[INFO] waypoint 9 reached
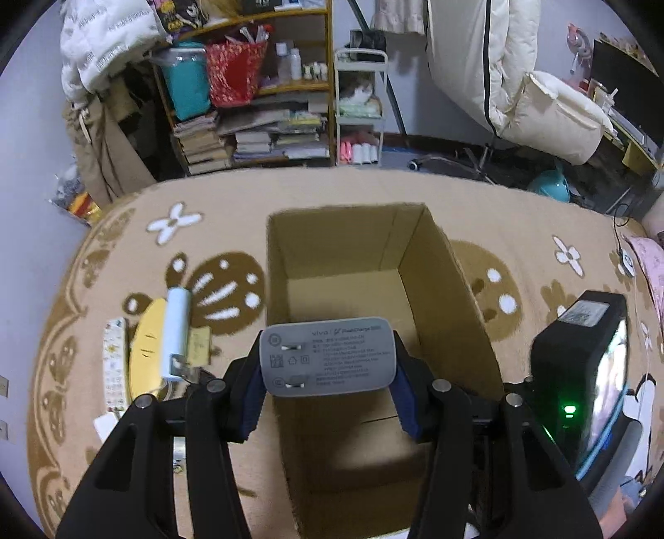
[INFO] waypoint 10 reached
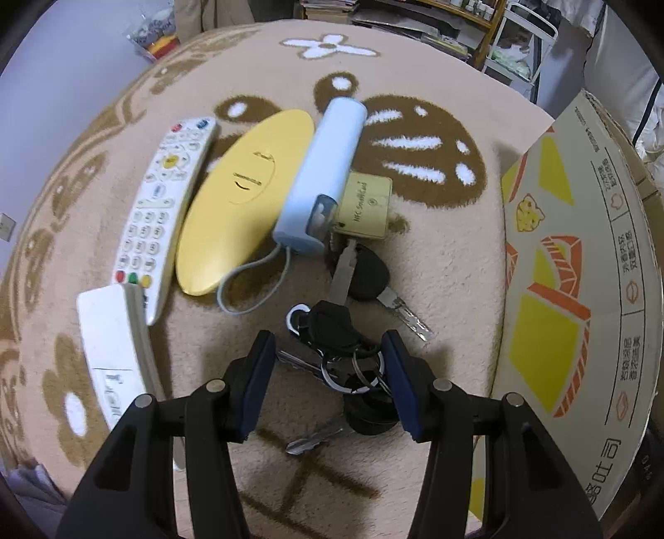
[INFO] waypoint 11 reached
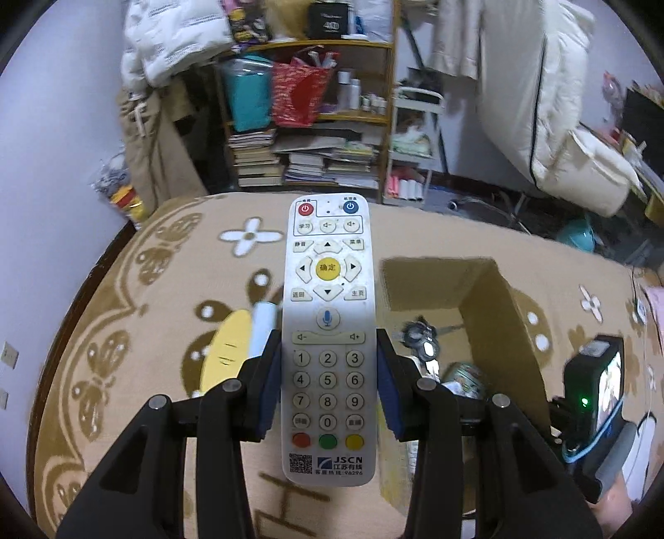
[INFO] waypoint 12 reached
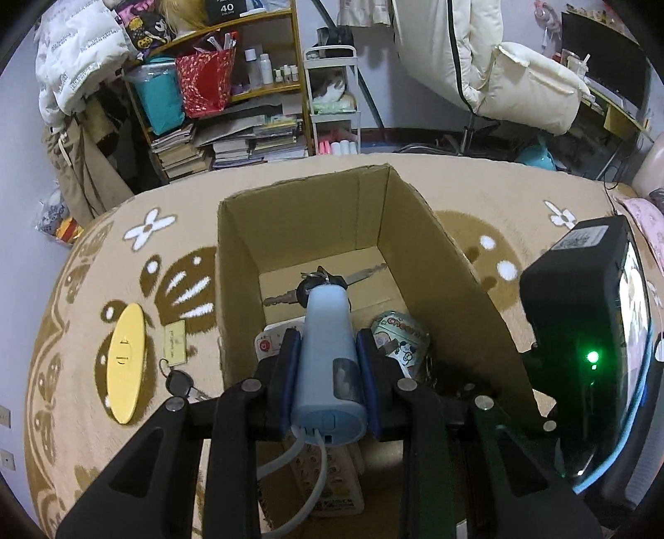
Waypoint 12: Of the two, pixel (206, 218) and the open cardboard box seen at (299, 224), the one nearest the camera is the open cardboard box seen at (299, 224).
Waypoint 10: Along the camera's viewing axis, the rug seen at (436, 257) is 143mm out.
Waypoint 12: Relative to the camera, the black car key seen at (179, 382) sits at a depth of 203mm.
